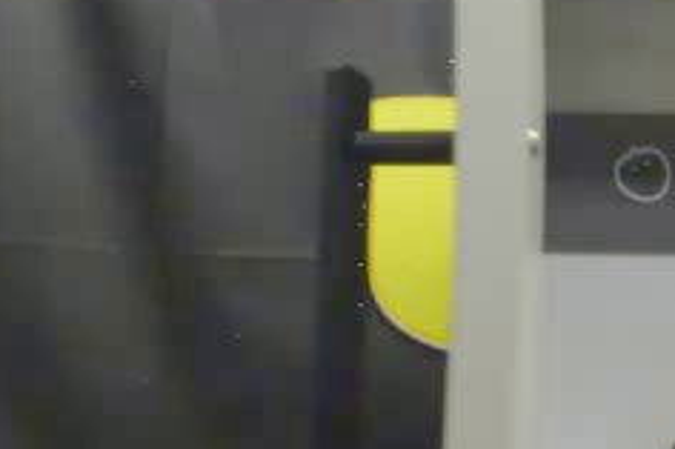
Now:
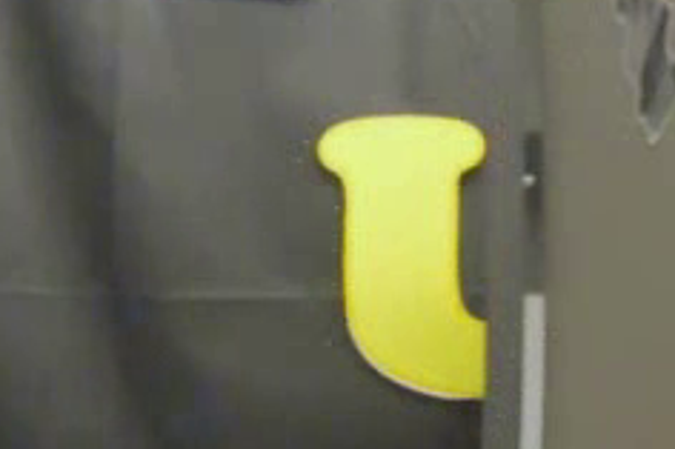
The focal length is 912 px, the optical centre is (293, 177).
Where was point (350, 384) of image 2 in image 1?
[370, 336]
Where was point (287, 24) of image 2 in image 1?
[323, 11]
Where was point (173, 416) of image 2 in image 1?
[209, 362]
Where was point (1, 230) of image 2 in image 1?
[59, 191]
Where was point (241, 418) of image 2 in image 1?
[271, 366]
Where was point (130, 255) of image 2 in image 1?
[175, 217]
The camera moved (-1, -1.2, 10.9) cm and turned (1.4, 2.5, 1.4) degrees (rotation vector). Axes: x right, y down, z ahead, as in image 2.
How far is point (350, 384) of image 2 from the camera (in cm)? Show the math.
In image 1: (370, 336)
Lens distortion: too large to triangulate
Estimated depth ≈ 97.4 cm
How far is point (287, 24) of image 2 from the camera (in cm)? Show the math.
In image 1: (323, 11)
Lens distortion: too large to triangulate
Estimated depth ≈ 107.2 cm
